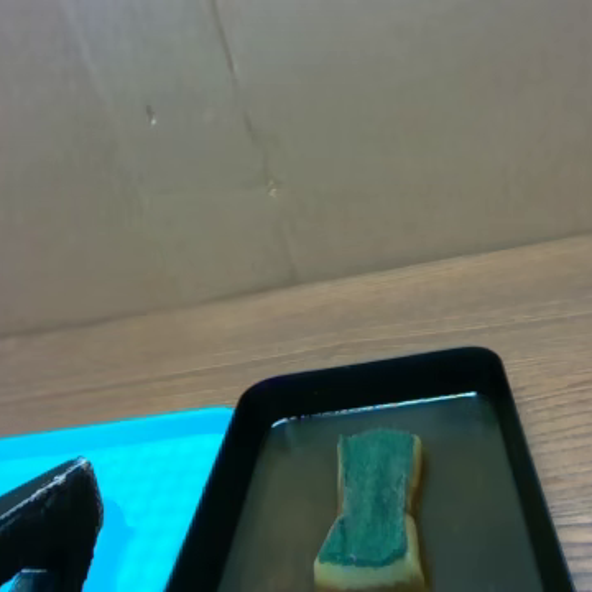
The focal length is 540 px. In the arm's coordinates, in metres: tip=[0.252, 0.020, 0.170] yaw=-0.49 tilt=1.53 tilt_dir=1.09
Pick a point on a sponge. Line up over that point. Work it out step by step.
Sponge: at (374, 504)
Going straight down, the gripper lands: below the image
Gap right in the image ≈ -0.023 m
Gap up in the image ≈ 0.137 m
Image right, in the arm's axes = (cos(yaw), sin(yaw)) = (cos(-0.49), sin(-0.49)) = (0.882, -0.471)
Image up, in the arm's axes = (-sin(yaw), cos(yaw)) = (0.471, 0.882)
Move = gap right · image right + gap up · image up = -0.023 · (0.882, -0.471) + 0.137 · (0.471, 0.882) = (0.044, 0.132) m
Target = tip + move = (0.252, 0.020) + (0.044, 0.132) = (0.296, 0.152) m
Distance to move = √(0.044² + 0.132²) = 0.139 m
Lined up before moving (within 0.02 m)? 0.139 ≥ 0.02, so no
